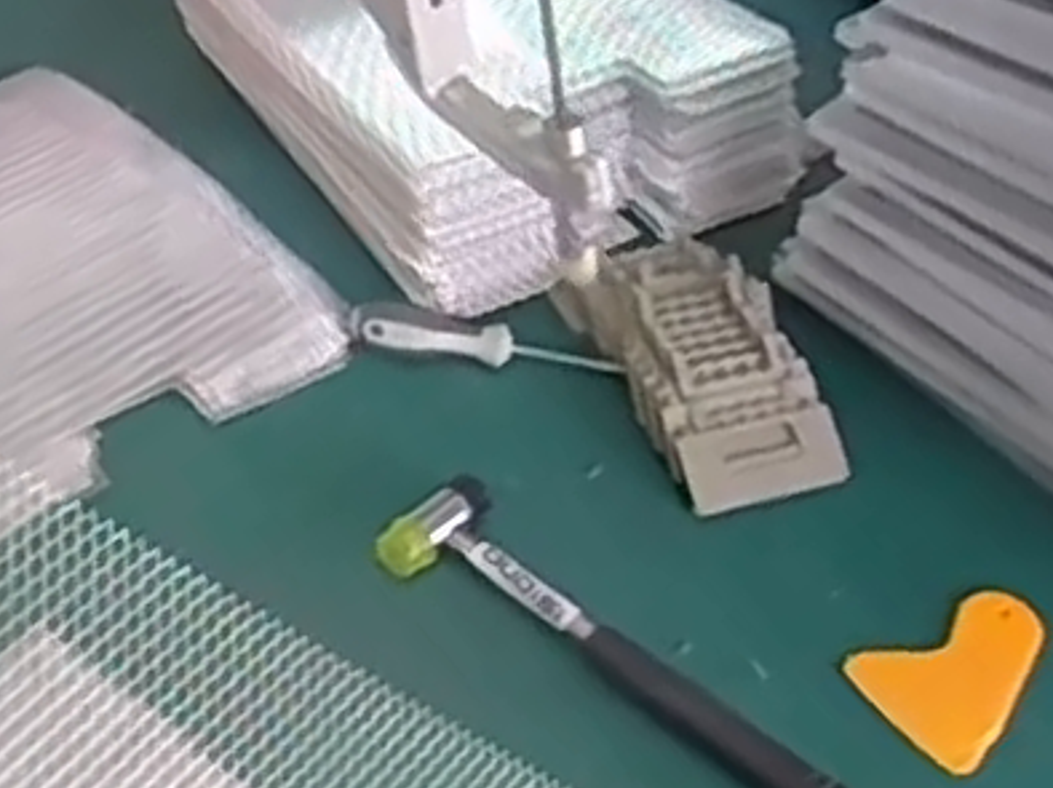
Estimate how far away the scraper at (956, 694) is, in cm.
75.4
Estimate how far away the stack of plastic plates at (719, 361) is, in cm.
86.6
